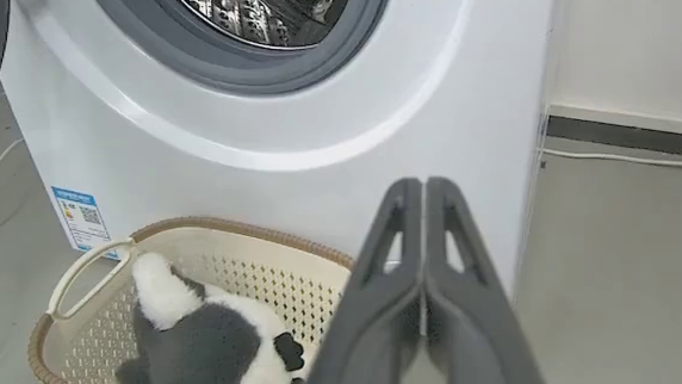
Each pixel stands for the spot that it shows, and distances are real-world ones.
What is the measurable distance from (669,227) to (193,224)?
67.6 centimetres

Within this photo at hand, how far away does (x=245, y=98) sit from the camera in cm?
59.8

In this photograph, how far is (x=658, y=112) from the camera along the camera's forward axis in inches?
37.04

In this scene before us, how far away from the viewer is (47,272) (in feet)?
2.843

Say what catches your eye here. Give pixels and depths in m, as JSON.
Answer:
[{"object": "white washing machine", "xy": [413, 96], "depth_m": 0.514}, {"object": "cream basket", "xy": [79, 335], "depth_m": 0.626}]

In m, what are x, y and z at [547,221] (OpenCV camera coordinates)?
(0.314, 0.044, 0.868)

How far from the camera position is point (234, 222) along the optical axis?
0.685 metres

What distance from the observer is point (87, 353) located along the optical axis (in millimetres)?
637

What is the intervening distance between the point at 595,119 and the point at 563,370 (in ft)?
1.642

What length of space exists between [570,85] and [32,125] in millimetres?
798

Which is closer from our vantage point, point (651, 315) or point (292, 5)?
point (651, 315)

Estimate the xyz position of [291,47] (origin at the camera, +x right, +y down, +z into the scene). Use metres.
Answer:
(-0.046, -0.137, 0.557)

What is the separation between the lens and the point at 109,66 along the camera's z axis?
0.645 metres

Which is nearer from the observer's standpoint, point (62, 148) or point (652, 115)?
point (62, 148)

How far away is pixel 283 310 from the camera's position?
0.705 m

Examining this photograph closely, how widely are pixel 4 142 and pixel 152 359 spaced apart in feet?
2.513

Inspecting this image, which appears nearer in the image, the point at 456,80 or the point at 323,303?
the point at 456,80

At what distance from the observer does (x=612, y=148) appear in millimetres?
998
